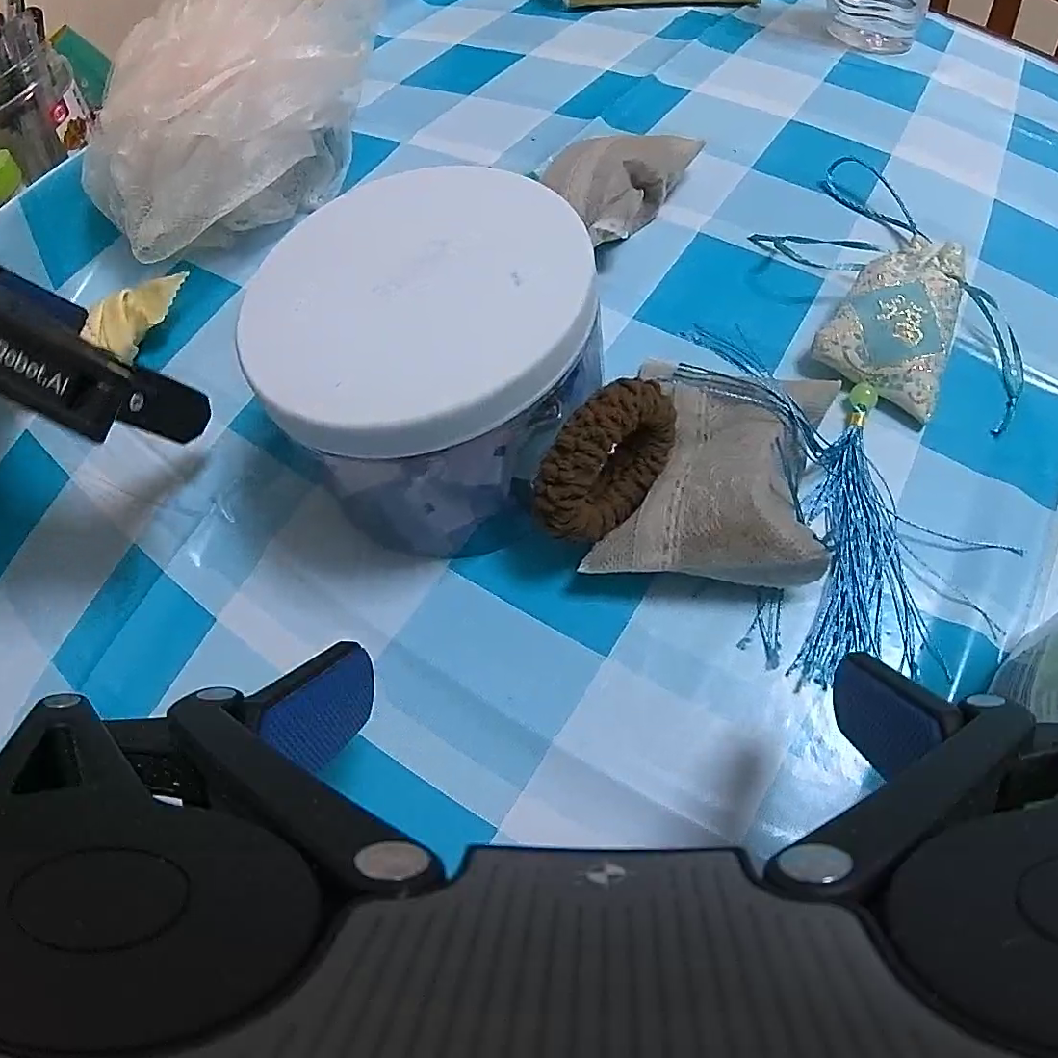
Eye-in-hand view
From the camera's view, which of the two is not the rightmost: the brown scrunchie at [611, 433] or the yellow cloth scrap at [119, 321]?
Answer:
the yellow cloth scrap
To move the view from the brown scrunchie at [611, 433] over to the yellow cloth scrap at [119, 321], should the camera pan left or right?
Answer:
left
